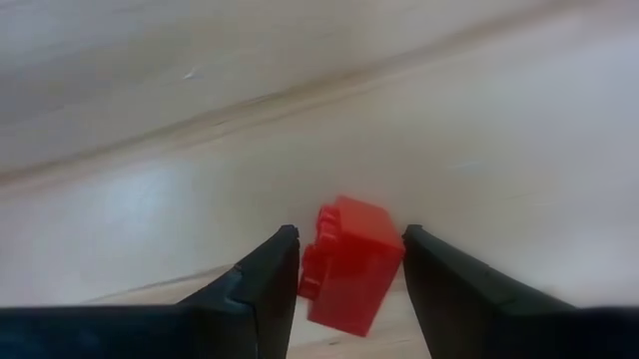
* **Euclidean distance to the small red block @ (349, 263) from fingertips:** 2 centimetres
